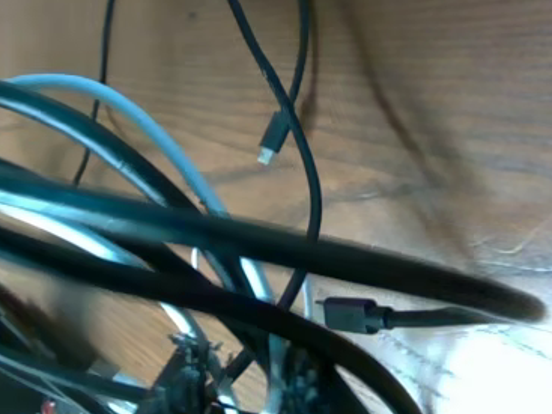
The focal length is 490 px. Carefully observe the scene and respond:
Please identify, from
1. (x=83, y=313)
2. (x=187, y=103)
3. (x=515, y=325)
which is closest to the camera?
(x=515, y=325)

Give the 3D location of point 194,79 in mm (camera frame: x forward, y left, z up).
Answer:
(319, 54, 85)

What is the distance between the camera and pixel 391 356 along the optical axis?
231 millimetres

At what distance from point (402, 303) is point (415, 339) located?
0.054 feet

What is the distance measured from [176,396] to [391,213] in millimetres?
175

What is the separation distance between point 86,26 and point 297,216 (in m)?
0.284

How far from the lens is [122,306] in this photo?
38.5 cm

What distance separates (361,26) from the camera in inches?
9.32

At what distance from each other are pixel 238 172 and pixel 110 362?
0.218 meters

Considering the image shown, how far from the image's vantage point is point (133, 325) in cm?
37.5

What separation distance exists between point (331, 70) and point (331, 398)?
205mm

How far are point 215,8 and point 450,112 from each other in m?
0.168

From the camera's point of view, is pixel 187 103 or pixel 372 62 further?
pixel 187 103

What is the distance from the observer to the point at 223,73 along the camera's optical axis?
0.301 meters

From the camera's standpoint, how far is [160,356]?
13.92 inches

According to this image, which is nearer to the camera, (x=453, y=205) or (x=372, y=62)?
(x=453, y=205)

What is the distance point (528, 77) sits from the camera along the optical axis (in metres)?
0.191

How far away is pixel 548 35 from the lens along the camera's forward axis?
0.613 feet

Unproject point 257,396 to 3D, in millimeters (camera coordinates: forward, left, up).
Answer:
(288, 11, -111)

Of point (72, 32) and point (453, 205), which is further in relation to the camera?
point (72, 32)

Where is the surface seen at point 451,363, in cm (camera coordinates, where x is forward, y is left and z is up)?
(21.3, -7.3, -6.6)

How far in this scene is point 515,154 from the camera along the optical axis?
195mm

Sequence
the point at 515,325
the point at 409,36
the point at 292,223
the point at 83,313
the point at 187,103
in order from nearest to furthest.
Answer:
the point at 515,325 < the point at 409,36 < the point at 292,223 < the point at 187,103 < the point at 83,313
